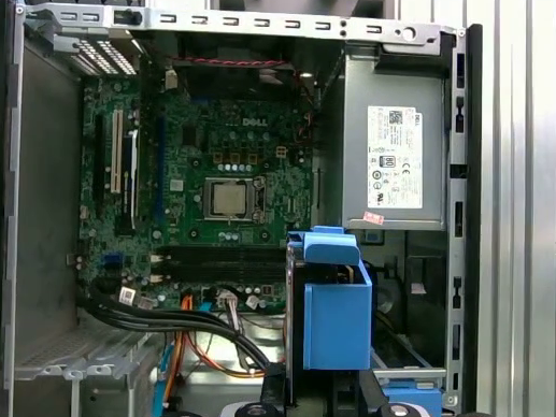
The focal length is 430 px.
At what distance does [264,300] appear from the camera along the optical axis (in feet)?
1.48

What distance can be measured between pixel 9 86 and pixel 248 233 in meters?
0.25

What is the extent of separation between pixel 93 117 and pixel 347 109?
281mm

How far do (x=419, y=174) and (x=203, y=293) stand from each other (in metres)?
0.25

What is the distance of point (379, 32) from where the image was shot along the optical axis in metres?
0.31

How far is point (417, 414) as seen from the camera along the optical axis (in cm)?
10.5

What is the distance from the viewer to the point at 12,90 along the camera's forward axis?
30.2cm

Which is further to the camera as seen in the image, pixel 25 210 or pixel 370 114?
pixel 25 210

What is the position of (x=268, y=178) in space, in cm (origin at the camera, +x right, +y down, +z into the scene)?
(-1.0, -3.2, 45.8)

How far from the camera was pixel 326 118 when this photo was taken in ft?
1.36

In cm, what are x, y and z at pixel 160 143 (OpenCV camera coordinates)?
(-12.3, -6.9, 45.5)

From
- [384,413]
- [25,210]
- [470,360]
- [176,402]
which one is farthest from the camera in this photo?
[176,402]

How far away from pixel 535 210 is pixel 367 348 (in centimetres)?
45.8

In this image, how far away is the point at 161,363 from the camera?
39.8cm

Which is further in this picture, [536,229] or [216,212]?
[536,229]

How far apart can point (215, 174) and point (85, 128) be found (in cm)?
14.4

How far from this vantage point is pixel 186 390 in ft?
1.53

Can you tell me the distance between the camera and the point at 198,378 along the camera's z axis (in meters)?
0.47

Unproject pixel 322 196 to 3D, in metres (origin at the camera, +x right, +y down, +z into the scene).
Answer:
(0.047, -0.013, 0.455)

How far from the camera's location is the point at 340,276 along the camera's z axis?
0.421 ft

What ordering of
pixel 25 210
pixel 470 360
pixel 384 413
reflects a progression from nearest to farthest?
pixel 384 413 < pixel 470 360 < pixel 25 210

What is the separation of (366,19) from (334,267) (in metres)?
0.24

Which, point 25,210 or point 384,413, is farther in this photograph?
point 25,210
